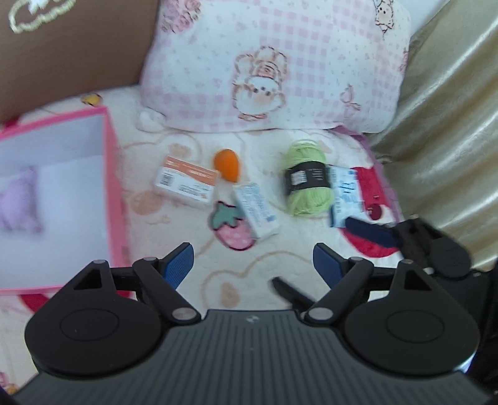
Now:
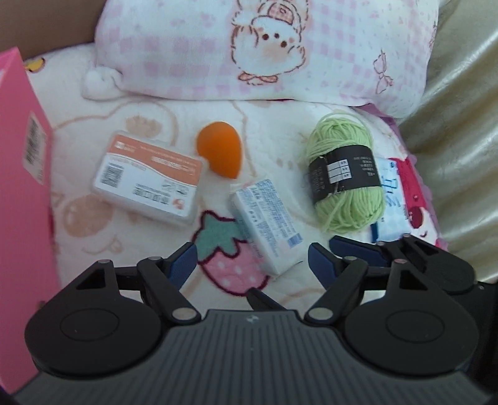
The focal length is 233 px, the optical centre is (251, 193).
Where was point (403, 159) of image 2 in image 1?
[368, 168]
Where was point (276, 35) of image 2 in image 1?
[262, 88]
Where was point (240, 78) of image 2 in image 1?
[240, 117]
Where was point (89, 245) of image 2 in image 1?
[149, 219]
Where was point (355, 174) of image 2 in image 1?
[308, 180]
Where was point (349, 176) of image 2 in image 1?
[305, 181]
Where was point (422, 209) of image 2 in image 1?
[383, 206]
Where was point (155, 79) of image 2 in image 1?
[186, 120]
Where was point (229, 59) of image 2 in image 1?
[232, 106]
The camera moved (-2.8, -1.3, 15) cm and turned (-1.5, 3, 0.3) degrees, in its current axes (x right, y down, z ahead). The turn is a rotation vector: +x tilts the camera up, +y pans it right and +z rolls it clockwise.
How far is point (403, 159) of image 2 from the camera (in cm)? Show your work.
Same point in image 1: (368, 168)
Lens distortion: too large to triangulate
Estimated depth ≈ 35.2 cm
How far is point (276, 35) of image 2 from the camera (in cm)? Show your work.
Same point in image 1: (262, 88)
Lens distortion: too large to triangulate
Estimated depth ≈ 21.8 cm
